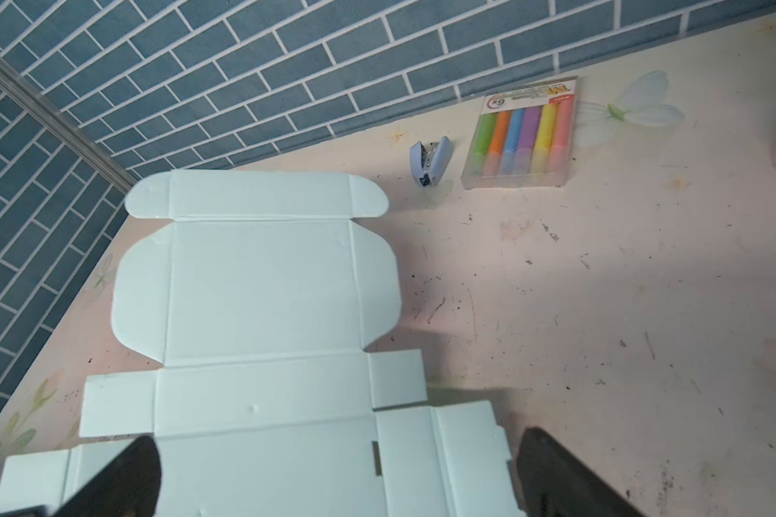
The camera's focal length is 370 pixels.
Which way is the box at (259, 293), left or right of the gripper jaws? Relative to the end effector, the box at (259, 293) falls on the left.
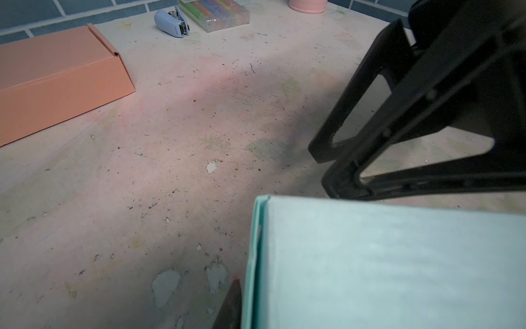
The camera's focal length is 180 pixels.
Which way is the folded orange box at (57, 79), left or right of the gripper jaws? Relative to the end effector, the folded orange box at (57, 79) falls on the left.
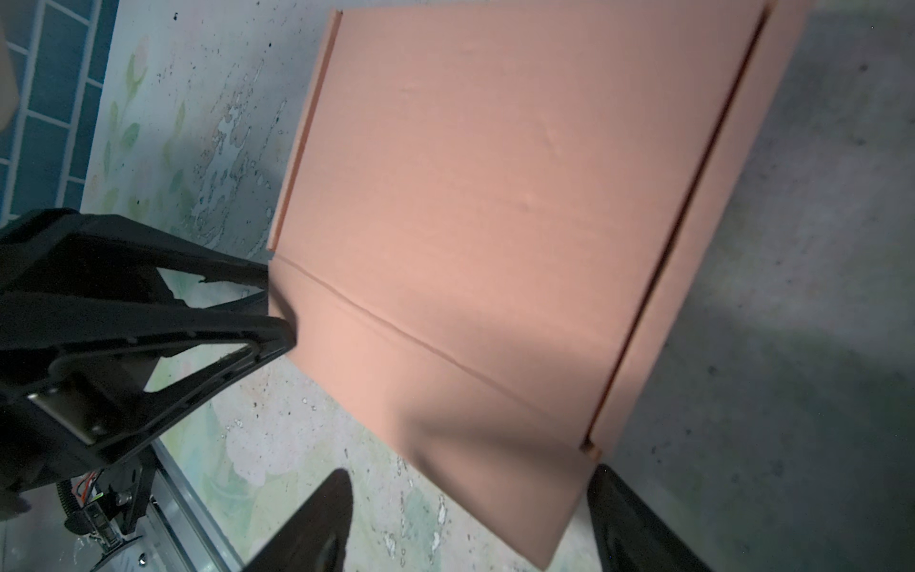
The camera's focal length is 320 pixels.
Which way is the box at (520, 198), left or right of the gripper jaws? Relative to the end effector, the box at (520, 198) falls on the right.
